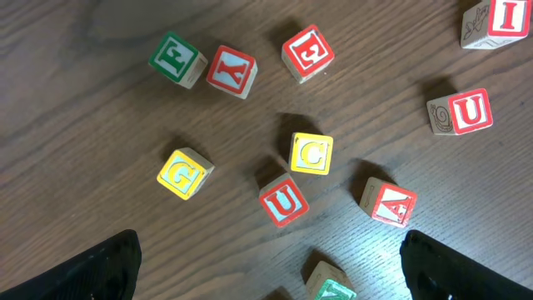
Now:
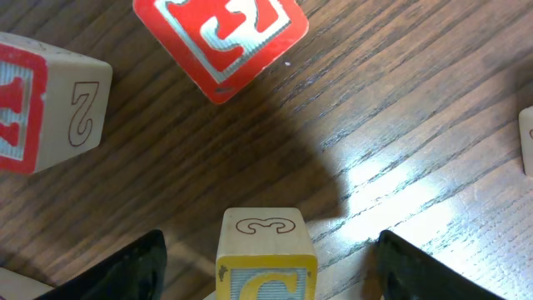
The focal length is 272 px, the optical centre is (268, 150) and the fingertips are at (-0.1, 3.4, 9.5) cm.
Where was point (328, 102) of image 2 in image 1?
[341, 90]
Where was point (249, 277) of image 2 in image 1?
[306, 144]
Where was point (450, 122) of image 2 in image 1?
[394, 104]
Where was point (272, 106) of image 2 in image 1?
[318, 89]
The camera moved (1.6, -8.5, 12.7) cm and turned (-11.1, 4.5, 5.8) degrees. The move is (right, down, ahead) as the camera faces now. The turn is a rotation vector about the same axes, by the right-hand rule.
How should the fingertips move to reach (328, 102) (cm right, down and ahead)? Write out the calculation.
Match in image 1: (341, 90)
Lens distortion: small
Corrected for the turn = (341, 90) rotated by (11.1, -4.5, -5.8) degrees = (313, 27)
Parallax in y = 27 - 102 = -75 px
Pixels from centre = 27 - 150 = -123 px
Depth = (focal length * move down - pixels from centre * move ahead) / parallax = (272 * (-8.5) - (-123) * 12.7) / (-75) = (-2312 - (-1562.1)) / (-75) = -749.9 / (-75) = 10.0 cm
Right of the camera = (x - centre x) * depth / focal length = (328 - 268) * 10.0 / 272 = 2.2 cm
Down from the camera = (y - centre y) * depth / focal length = (102 - 150) * 10.0 / 272 = -1.8 cm
From the fingertips = (right, down, depth) - fingertips = (2.2, -1.8, 10.0) - (-0.1, 3.4, 9.5) = (2.3, -5.2, 0.5) cm
Between the fingers? no
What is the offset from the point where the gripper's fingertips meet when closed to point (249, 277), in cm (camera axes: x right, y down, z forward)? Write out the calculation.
Match in image 1: (306, 144)
Lens distortion: small
Corrected for the turn = (306, 144) rotated by (11.1, -4.5, -5.8) degrees = (282, 88)
Parallax in y = 88 - 277 = -189 px
Pixels from centre = 88 - 150 = -62 px
Depth = (focal length * move down - pixels from centre * move ahead) / parallax = (272 * (-8.5) - (-62) * 12.7) / (-189) = (-2312 - (-787.4)) / (-189) = -1524.6 / (-189) = 8.1 cm
Right of the camera = (x - centre x) * depth / focal length = (249 - 268) * 8.1 / 272 = -0.6 cm
Down from the camera = (y - centre y) * depth / focal length = (277 - 150) * 8.1 / 272 = 3.8 cm
From the fingertips = (right, down, depth) - fingertips = (-0.6, 3.8, 8.1) - (-0.1, 3.4, 9.5) = (-0.5, 0.4, -1.4) cm
Between the fingers? yes
